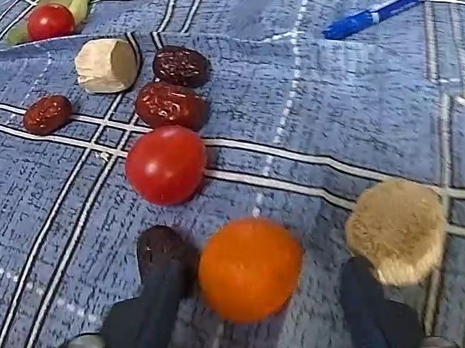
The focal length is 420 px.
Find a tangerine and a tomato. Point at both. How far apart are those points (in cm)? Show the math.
Tangerine: at (251, 269), depth ≈ 11.4 cm
Tomato: at (166, 165), depth ≈ 14.8 cm
Difference across the image ≈ 4.2 cm
Depth difference = 14.8 − 11.4 = 3.4 cm
Total distance = √(difference across the image² + depth difference²) = √(4.2² + 3.4²) = 5.4 cm
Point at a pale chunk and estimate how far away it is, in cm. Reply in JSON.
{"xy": [397, 231], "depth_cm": 11.8}
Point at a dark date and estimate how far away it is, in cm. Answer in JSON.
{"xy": [162, 246], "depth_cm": 13.7}
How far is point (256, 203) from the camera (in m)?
0.156
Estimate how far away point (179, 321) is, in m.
0.133
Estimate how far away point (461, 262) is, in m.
0.127
